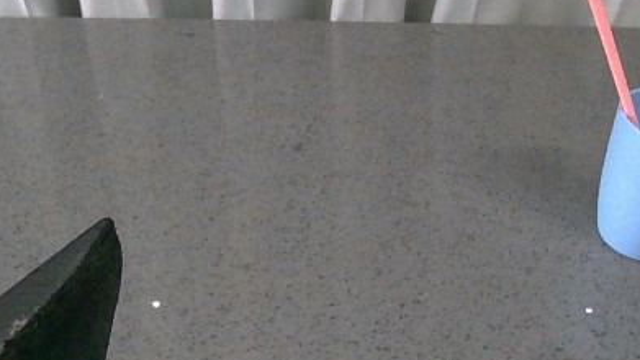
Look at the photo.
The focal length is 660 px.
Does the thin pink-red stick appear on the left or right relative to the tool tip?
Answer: right
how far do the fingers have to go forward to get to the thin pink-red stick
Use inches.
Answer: 10.3
